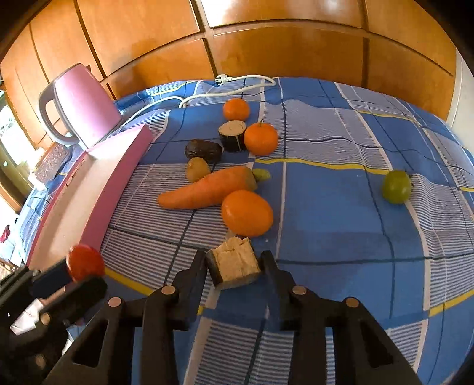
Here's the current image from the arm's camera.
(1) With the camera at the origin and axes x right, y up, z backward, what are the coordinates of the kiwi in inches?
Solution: [-1.3, 1.4, -6.8]
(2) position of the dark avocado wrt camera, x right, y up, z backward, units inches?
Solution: [-1.2, 2.3, -7.2]
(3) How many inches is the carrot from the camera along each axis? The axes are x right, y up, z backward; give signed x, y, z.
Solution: [-0.8, 0.6, -5.9]
